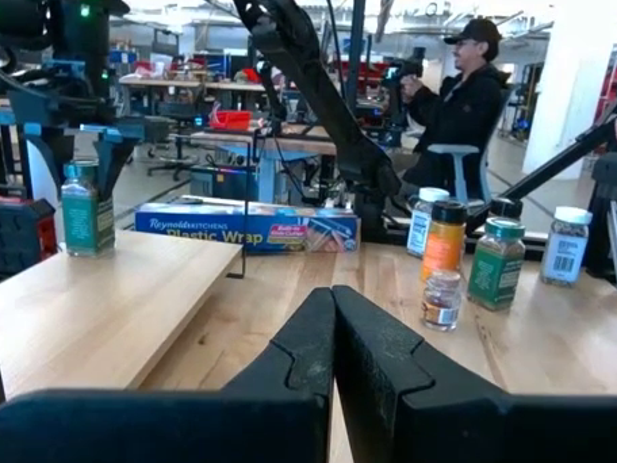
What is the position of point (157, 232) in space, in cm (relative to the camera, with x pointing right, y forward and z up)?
(-22.8, 65.1, -0.1)

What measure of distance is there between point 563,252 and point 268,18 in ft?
1.676

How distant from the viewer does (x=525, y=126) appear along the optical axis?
4065 millimetres

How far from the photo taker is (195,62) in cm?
389.5

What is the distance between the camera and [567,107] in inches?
140.16

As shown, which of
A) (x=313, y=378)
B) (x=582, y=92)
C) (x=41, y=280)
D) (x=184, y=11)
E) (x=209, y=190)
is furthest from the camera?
(x=184, y=11)

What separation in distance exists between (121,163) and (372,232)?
0.434 metres

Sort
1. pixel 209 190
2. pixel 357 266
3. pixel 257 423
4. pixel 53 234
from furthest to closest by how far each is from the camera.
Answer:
pixel 209 190 → pixel 53 234 → pixel 357 266 → pixel 257 423

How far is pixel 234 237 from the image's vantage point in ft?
2.200

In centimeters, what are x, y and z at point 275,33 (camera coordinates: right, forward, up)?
(-4.2, 54.4, 24.8)

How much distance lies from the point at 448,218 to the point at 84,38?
46.9 cm

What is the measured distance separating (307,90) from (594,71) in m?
3.779

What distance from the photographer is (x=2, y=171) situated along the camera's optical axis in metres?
3.033

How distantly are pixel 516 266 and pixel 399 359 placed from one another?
1.761 ft

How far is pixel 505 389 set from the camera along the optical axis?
15.84 inches

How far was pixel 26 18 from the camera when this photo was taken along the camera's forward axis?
0.388 metres

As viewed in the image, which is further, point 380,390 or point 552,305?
point 552,305

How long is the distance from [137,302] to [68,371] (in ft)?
0.358

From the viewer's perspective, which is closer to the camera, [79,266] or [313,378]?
[313,378]

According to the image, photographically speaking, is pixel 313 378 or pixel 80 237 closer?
pixel 313 378

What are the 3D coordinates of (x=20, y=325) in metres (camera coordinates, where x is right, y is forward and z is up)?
(-0.239, 0.351, -0.078)

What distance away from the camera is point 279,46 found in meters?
0.555

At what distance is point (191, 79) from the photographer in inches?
147.72
